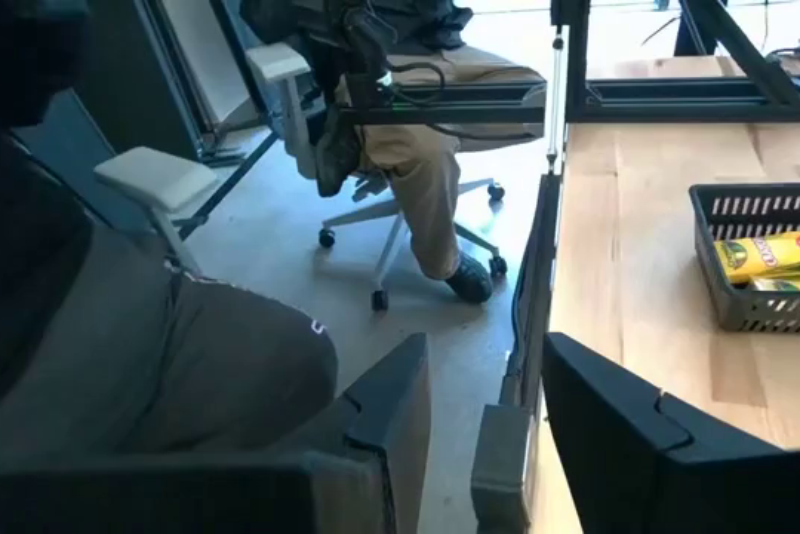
| distance, fingertips to the black basket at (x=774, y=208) | 341 millimeters |
